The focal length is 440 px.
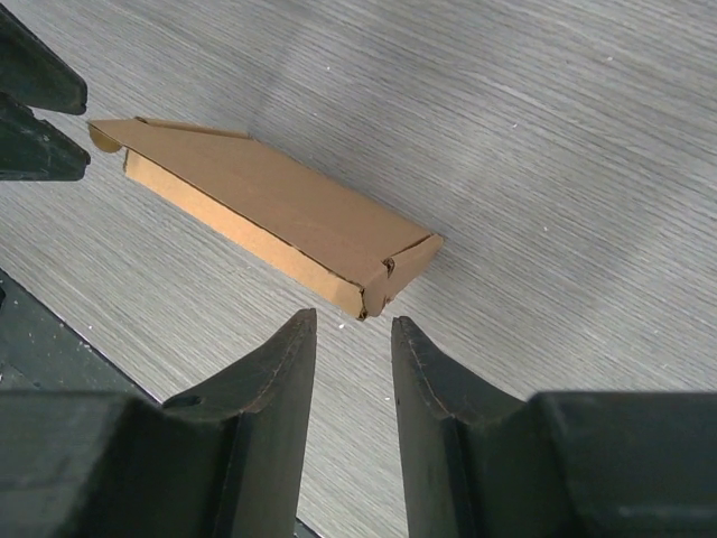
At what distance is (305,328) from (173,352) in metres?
0.214

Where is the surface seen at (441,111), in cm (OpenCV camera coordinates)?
(4.2, -8.1, 22.7)

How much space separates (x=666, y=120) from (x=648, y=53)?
0.102 feet

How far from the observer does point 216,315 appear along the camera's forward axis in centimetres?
28.6

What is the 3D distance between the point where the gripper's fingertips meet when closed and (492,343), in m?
0.111

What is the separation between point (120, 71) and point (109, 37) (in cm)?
2.4

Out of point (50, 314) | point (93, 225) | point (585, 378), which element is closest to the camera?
point (585, 378)

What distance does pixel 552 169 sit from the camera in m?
0.213

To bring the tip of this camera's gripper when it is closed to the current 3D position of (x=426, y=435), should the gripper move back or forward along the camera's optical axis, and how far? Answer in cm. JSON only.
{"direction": "back", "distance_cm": 8.1}

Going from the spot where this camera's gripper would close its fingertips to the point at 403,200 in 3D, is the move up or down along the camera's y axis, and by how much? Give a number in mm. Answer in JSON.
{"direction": "up", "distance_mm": 55}

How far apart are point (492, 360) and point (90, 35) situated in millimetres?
334

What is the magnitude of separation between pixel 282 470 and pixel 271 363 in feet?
0.072

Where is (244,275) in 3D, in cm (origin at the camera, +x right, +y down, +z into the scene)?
(-7.2, 0.4, 27.6)

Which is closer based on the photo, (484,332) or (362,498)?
(484,332)

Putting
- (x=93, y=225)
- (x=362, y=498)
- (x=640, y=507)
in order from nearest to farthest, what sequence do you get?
(x=640, y=507)
(x=362, y=498)
(x=93, y=225)

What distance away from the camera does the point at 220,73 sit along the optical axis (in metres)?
0.266

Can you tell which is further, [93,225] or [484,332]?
[93,225]

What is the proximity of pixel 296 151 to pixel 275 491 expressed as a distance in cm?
20.9

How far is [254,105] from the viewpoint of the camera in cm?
26.1

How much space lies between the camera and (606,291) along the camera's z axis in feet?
0.691

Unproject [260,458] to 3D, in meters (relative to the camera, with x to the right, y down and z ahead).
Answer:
(-0.015, 0.029, 0.066)

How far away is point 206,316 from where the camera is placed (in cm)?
28.9

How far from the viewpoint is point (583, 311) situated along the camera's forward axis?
215 millimetres

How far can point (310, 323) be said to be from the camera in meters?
0.137

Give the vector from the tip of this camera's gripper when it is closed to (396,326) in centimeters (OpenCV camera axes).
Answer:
(1.3, -0.1, -1.8)

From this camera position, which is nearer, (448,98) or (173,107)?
(448,98)

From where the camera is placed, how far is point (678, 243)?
19.9cm
